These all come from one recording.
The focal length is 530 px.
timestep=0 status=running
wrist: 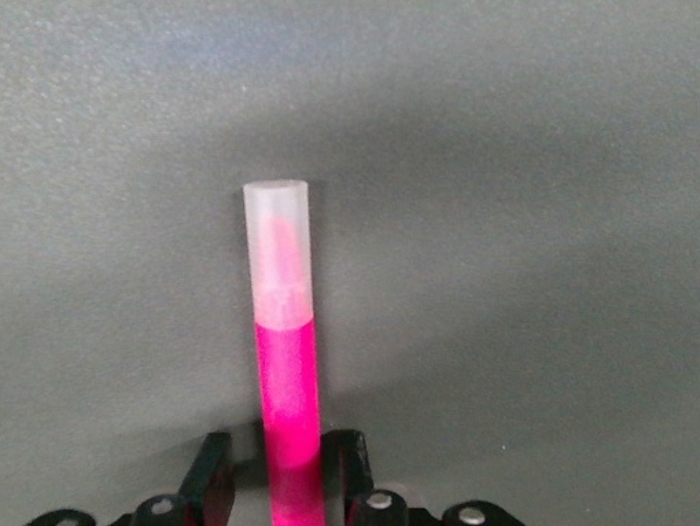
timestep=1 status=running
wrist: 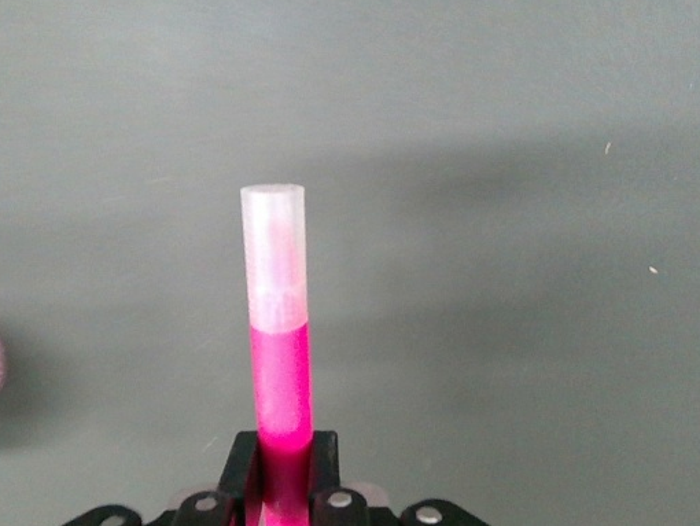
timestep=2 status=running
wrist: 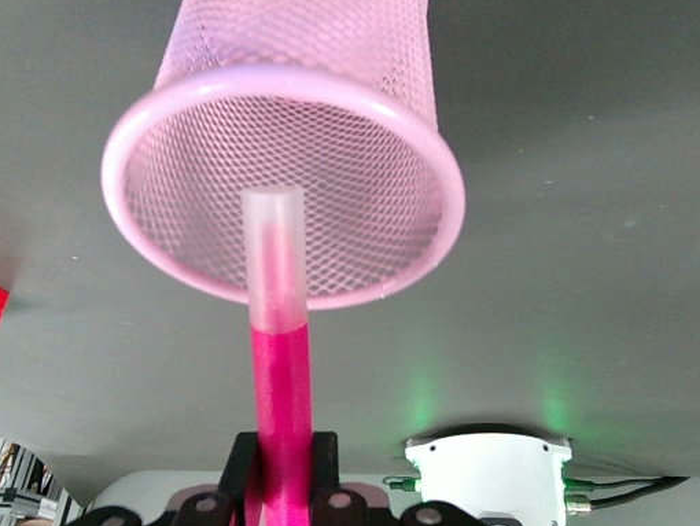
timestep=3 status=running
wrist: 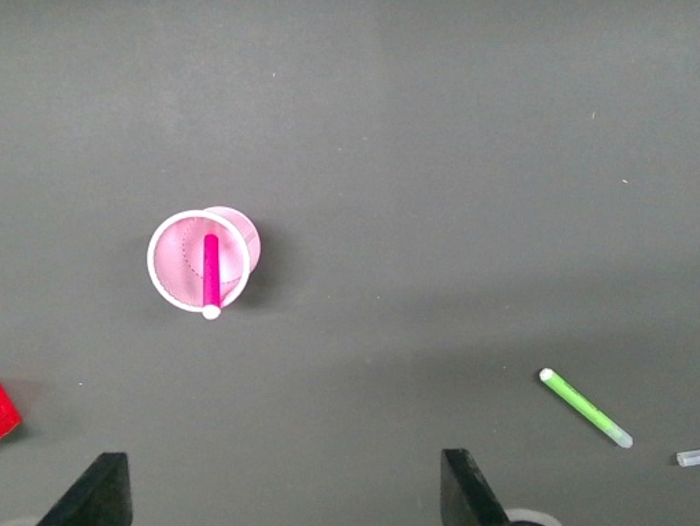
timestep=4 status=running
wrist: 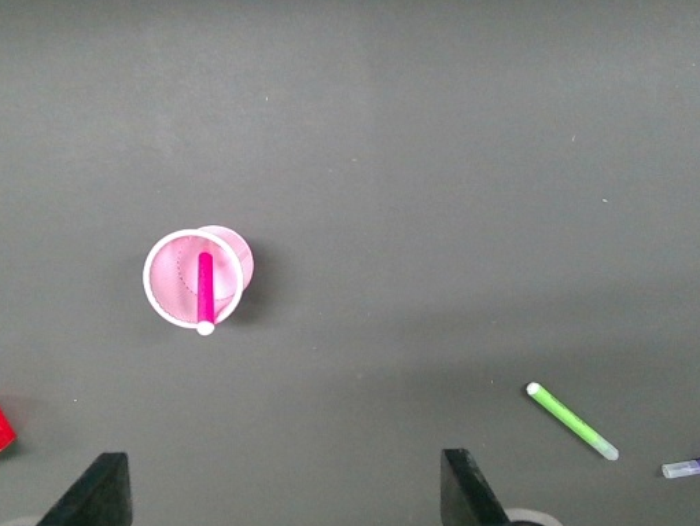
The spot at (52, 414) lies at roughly 58.0 cm from the camera.
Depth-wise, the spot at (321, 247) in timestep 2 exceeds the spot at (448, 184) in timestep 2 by 5.2 cm.
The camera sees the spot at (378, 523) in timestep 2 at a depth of 11.6 cm.
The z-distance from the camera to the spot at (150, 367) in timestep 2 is 47.2 cm.
